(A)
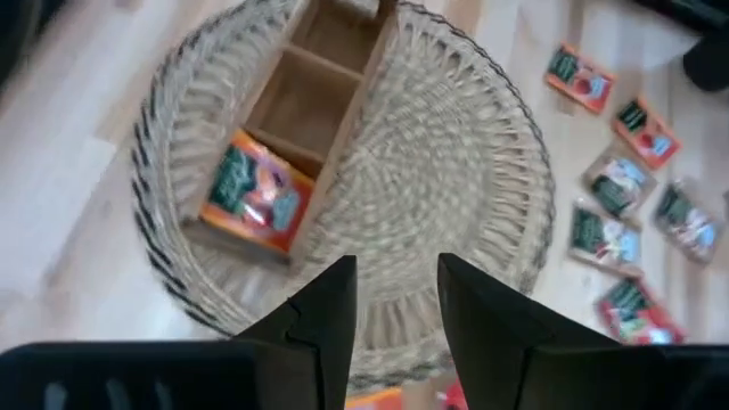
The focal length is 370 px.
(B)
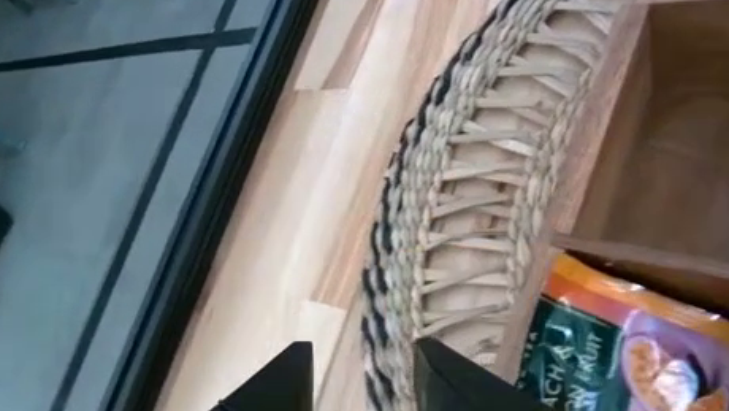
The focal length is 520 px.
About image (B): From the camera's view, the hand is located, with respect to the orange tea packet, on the left.
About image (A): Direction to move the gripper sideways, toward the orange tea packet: left.
